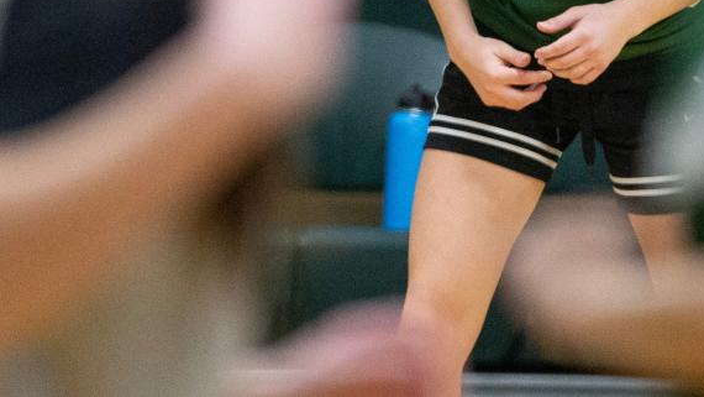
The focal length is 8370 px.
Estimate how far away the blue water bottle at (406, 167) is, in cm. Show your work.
Edges: (416, 85), (387, 230)
True size: about 22.4 cm
Size in the image = sqrt((416 - 387)^2 + (230 - 85)^2) = 148 px
Depth = focal length * true size / size in the image = 8370 * 22.4 / 148 = 1266.8 cm
